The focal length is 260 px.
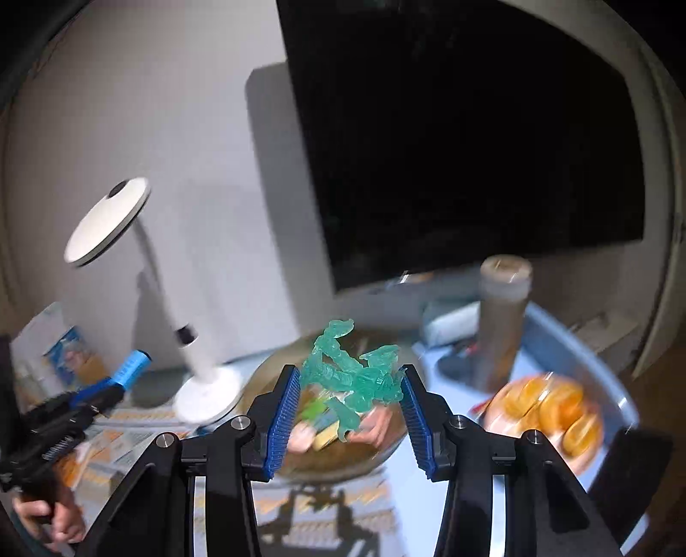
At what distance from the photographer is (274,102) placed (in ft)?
1.084

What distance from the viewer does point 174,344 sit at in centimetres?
51.3

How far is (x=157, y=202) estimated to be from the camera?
37.7 centimetres

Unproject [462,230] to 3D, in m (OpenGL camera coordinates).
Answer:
(0.172, 0.107, -0.351)

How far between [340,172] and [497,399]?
0.370m

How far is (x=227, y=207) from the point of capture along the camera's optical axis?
404 mm

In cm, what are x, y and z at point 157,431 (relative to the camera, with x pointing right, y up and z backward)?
(-37.0, -25.2, -37.9)

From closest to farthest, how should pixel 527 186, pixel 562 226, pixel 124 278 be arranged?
pixel 527 186, pixel 562 226, pixel 124 278

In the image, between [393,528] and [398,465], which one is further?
[398,465]

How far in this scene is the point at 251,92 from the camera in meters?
0.315

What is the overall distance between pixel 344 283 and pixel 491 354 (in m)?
0.231

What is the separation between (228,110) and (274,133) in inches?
3.89

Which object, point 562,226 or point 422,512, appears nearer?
point 422,512

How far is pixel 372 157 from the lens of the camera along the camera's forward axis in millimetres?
298

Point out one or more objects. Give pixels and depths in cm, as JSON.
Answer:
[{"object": "lighter", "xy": [133, 364], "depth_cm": 18.8}]

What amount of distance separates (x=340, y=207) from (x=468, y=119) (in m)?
0.227

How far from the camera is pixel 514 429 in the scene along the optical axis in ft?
0.906

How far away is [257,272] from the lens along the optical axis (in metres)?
0.464
